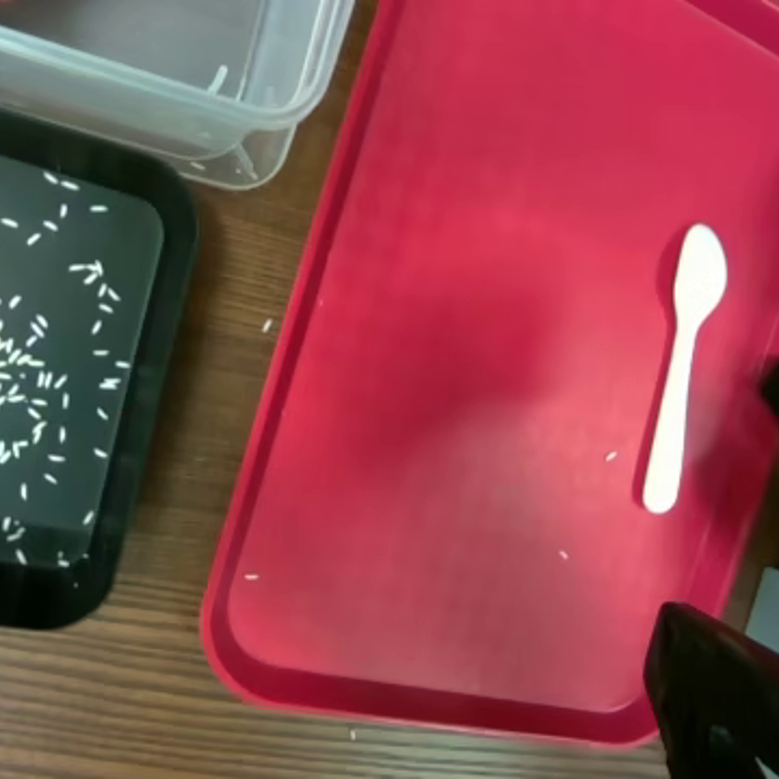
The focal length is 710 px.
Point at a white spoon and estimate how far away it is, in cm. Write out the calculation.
Position in the image: (697, 291)
Edge pixels: (666, 510), (708, 228)
Apparent size = sqrt((708 - 666)**2 + (510 - 228)**2) = 285 px
Physical size ~ 15.6 cm
Depth = focal length * physical size / apparent size = 710 * 15.6 / 285 = 38.9 cm
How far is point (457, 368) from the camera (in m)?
0.349
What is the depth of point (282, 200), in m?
0.315
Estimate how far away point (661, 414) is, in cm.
38.4
